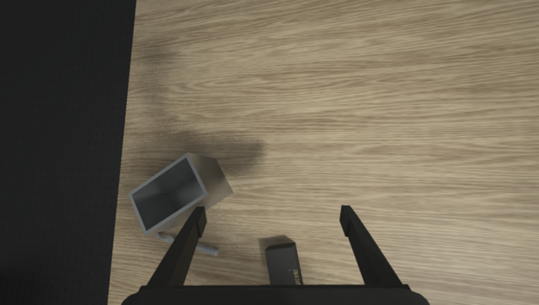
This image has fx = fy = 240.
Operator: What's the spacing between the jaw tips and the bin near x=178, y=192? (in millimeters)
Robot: 271
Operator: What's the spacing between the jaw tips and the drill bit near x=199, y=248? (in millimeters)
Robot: 244
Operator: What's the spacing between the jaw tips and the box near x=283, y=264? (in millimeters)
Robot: 177
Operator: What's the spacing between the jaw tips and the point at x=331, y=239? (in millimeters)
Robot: 193
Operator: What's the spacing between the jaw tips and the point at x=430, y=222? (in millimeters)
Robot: 244
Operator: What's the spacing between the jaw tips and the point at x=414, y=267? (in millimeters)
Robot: 242
